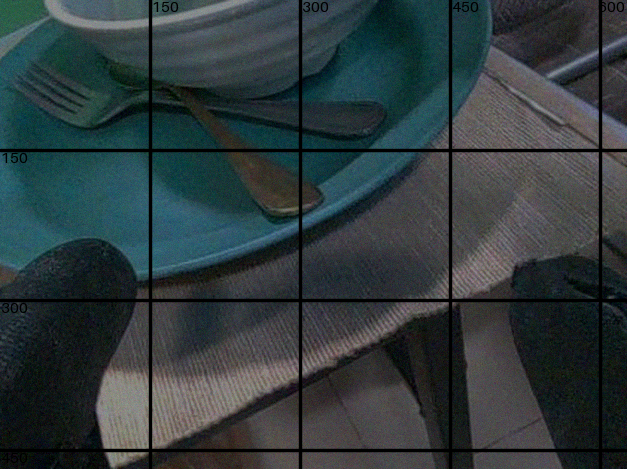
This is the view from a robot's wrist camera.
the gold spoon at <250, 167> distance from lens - 183 mm
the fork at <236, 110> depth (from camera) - 223 mm
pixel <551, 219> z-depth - 181 mm
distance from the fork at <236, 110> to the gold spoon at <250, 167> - 48 mm
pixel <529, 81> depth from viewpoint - 220 mm
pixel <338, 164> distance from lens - 204 mm
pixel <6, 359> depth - 61 mm
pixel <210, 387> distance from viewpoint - 171 mm
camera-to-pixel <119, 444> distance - 165 mm
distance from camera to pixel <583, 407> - 79 mm
